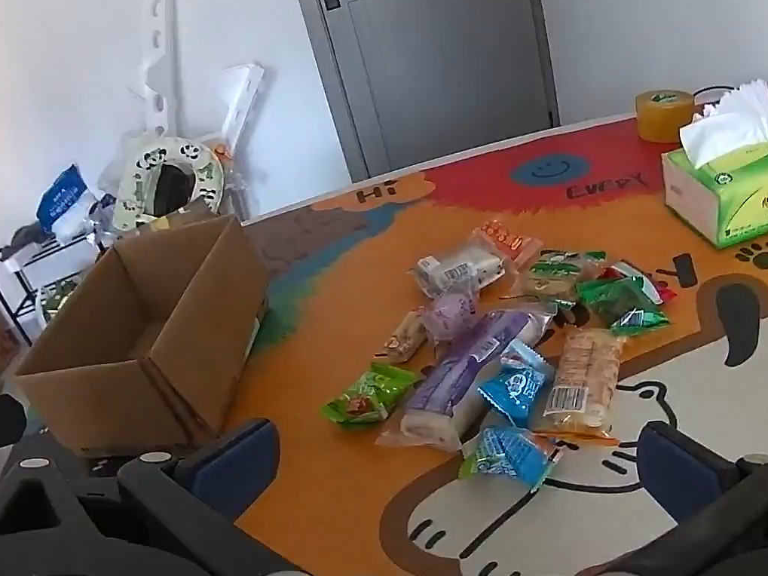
(1) To narrow the gap between the small packet at [373, 396] and the yellow tape roll by nudging only the yellow tape roll, which side of the yellow tape roll do you touch, right or left, in the camera's view?
Solution: right
(2) If the picture were mirrored horizontally, on which side of the yellow tape roll would the small packet at [373, 396] show up, right or left?
Solution: right
(3) Which of the yellow tape roll or the small packet at [373, 396] leaves more empty space between itself and the bottom of the image?
Solution: the yellow tape roll
(4) If the box at [139, 362] were used as a stand-in for the size of the small packet at [373, 396], would that underestimate or overestimate the size of the small packet at [373, 396]?
Solution: overestimate
(5) After exchanging the two side halves of this picture, would the right half contain the box at [139, 362]?
Solution: yes
(6) Photographed from the same distance, which would take up more pixels in the image, the box at [139, 362] or the small packet at [373, 396]?
Solution: the box
